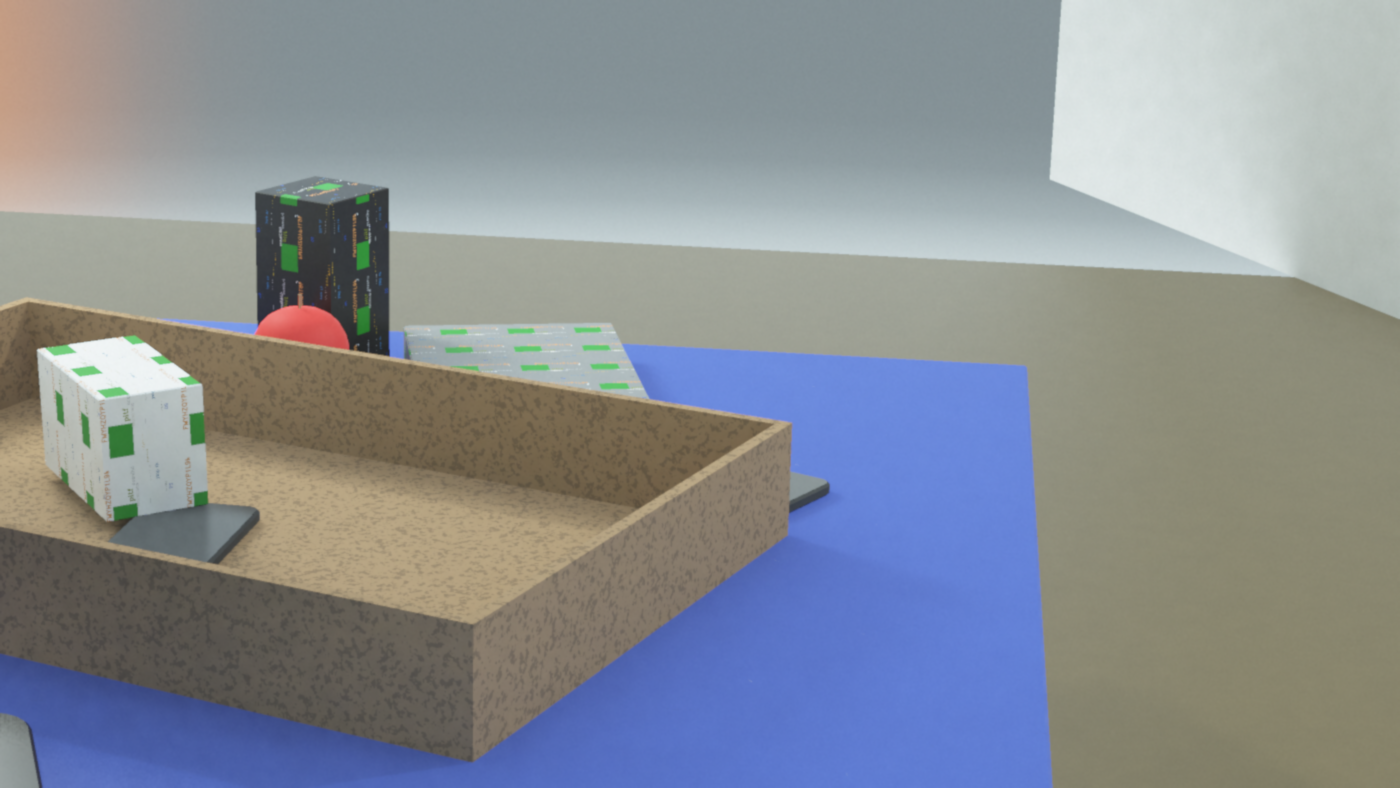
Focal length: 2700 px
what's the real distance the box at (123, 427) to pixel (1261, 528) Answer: approx. 3.12 meters
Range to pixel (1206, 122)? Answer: approx. 6.50 meters
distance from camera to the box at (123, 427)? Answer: approx. 1.66 meters
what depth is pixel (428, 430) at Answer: approx. 1.80 meters
